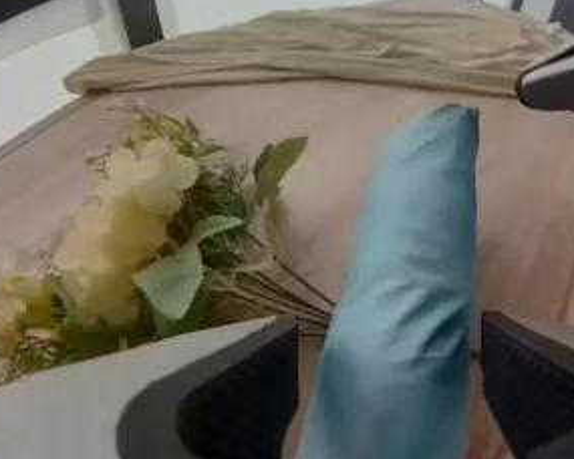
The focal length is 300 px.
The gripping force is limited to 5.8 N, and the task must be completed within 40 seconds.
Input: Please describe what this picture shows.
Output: A robotic or hand-held gripper is positioned around a long blue object on a wooden surface, with a bunch of pale yellow flowers to the left and a beige cloth behind.
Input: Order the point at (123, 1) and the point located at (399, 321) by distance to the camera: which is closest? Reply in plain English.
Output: The point located at (399, 321) sits closer.
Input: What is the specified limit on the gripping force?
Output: The gripping force is limited to 5.8 N.
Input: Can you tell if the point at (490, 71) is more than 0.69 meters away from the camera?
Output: no
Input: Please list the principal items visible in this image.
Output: Flowers, a blue object, beige cloth, gripper fingers
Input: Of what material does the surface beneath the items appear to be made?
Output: The surface appears to be made of wood or a wood-effect material.
